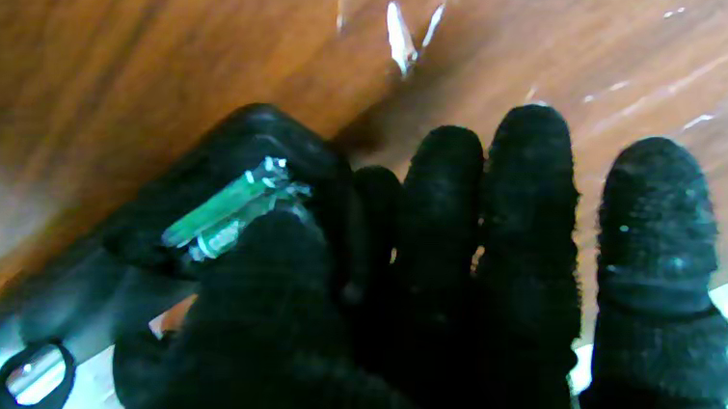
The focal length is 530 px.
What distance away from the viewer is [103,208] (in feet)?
0.450

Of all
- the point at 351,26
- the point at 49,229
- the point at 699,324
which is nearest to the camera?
the point at 699,324

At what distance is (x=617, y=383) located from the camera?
0.092 metres

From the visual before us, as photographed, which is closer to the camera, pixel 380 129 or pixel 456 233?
pixel 456 233

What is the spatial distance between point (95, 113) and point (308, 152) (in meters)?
0.046

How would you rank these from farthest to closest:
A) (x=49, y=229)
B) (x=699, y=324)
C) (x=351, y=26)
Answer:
(x=49, y=229) → (x=351, y=26) → (x=699, y=324)

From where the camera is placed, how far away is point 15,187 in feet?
0.401

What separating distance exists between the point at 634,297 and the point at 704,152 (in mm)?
151

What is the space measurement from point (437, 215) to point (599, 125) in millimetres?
93

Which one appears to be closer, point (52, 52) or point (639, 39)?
point (52, 52)

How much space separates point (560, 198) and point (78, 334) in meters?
0.145

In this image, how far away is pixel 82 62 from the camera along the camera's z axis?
0.101m

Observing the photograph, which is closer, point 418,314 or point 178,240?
point 418,314

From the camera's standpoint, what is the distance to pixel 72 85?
0.343 ft

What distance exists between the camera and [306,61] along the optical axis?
11.7cm

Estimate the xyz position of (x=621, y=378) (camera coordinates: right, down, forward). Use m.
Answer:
(0.046, 0.031, 0.092)

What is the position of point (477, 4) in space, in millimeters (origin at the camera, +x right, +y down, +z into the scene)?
(25, -43, 117)

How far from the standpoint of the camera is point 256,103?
0.123 meters

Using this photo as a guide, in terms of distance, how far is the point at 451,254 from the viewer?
10.7 cm

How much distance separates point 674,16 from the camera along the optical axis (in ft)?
0.453

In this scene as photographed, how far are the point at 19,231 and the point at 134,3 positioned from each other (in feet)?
0.252

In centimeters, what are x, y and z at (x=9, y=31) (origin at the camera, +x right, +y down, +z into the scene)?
(-6.2, -3.0, 9.2)
